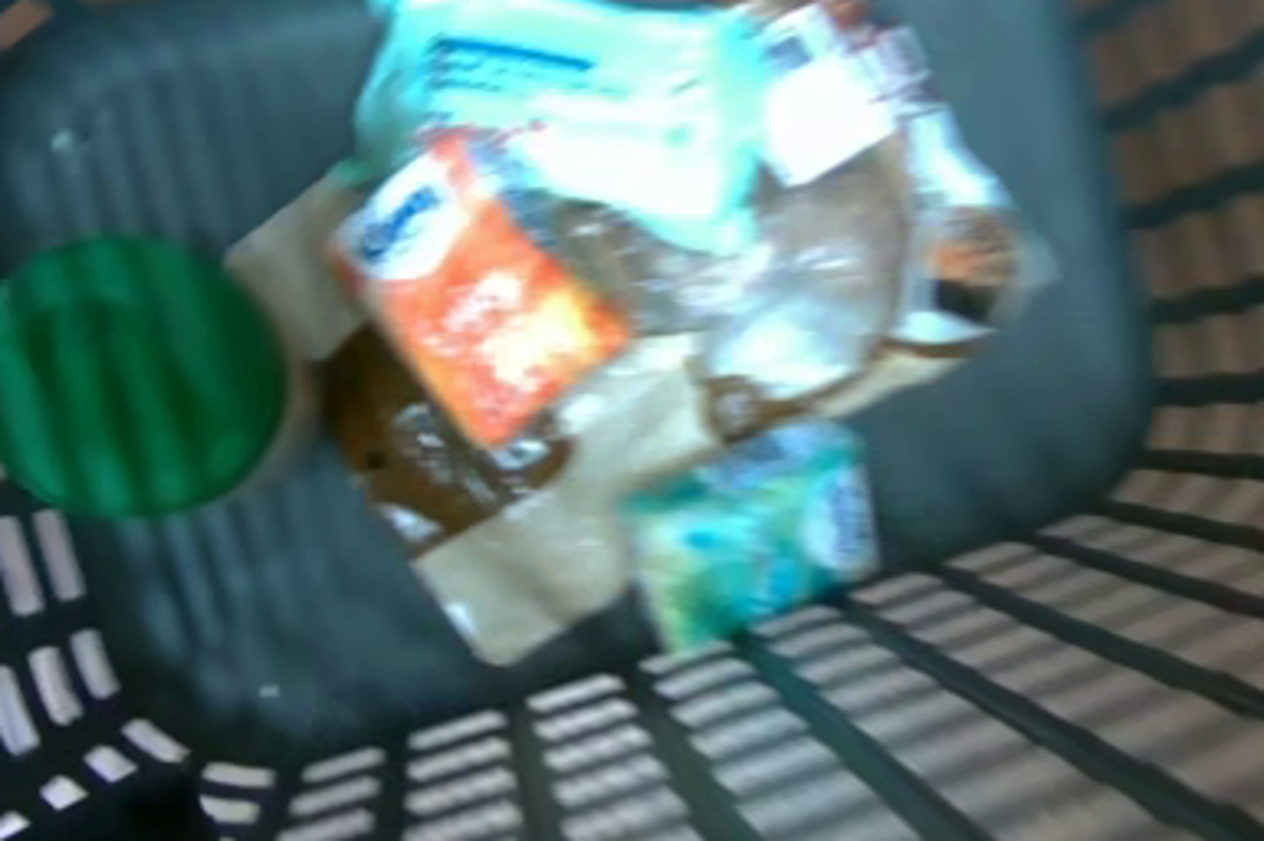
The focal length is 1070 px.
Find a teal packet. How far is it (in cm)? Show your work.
Pixel: (750, 530)
Edge pixels: (642, 580), (865, 483)
Span in pixels = √((865 − 642)² + (580 − 483)²) = 243 px
Real span ≈ 7.7 cm
Distance = focal length × real span ÷ span in pixels = 1070 × 7.7 ÷ 243 = 33.9 cm
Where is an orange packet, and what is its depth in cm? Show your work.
Pixel: (503, 330)
Edge pixels: (390, 182), (559, 396)
Span in pixels = √((559 − 390)² + (396 − 182)²) = 273 px
Real span ≈ 7.3 cm
Distance = focal length × real span ÷ span in pixels = 1070 × 7.3 ÷ 273 = 28.6 cm
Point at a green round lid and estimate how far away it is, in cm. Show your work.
Pixel: (123, 363)
Edge pixels: (128, 238), (128, 514)
Span in pixels = 514 − 238 = 276 px
Real span ≈ 6.4 cm
Distance = focal length × real span ÷ span in pixels = 1070 × 6.4 ÷ 276 = 24.8 cm
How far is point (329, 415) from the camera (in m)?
0.328
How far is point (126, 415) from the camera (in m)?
0.244
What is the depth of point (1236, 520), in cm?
32.4
